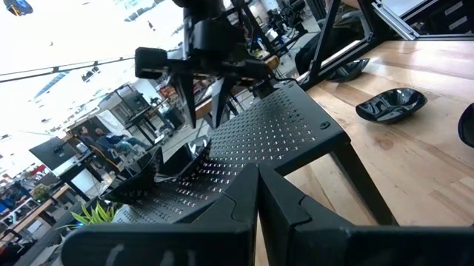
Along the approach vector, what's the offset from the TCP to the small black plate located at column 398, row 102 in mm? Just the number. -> 270
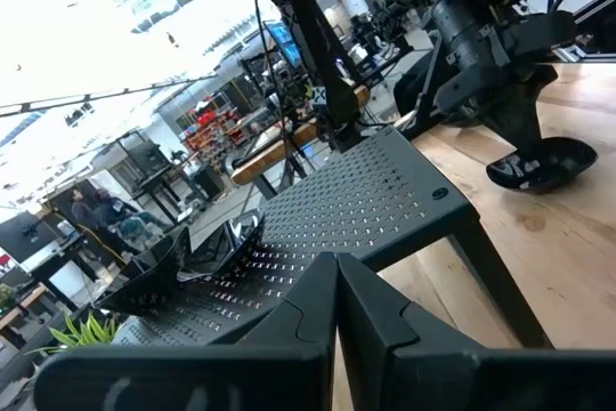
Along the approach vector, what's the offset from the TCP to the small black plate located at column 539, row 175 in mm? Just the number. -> 262
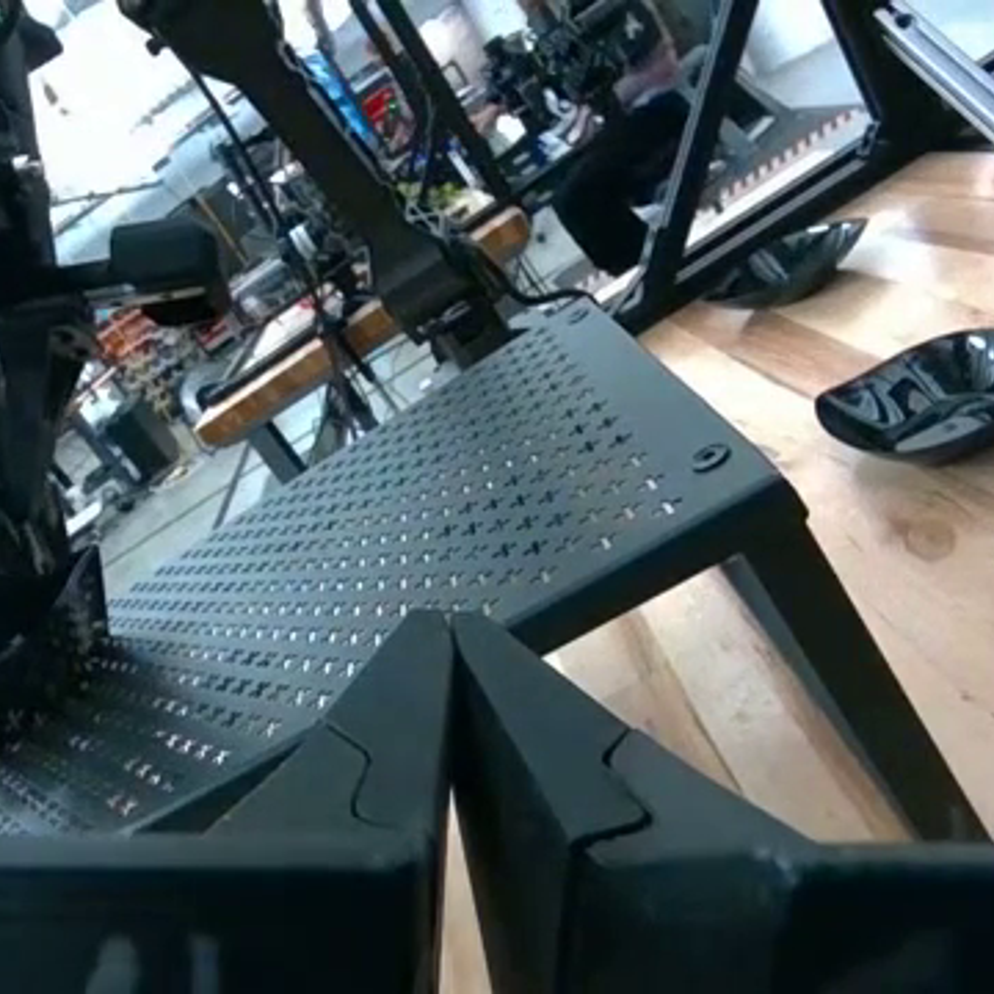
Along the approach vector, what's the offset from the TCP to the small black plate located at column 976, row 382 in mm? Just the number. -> 270
